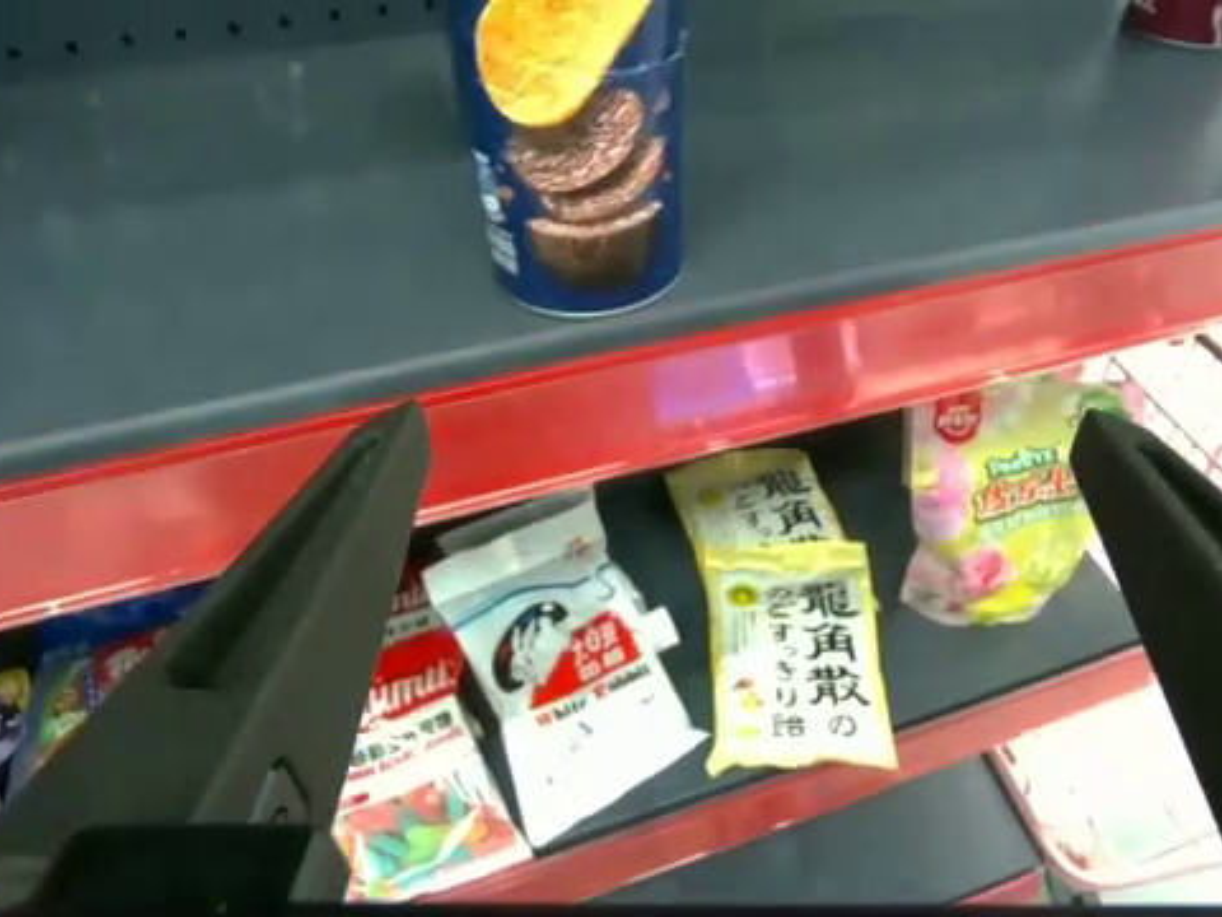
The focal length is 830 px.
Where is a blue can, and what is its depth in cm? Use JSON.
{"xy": [568, 80], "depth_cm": 21.3}
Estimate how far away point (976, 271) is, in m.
0.29
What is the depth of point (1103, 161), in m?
0.34
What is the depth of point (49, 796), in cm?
6.7
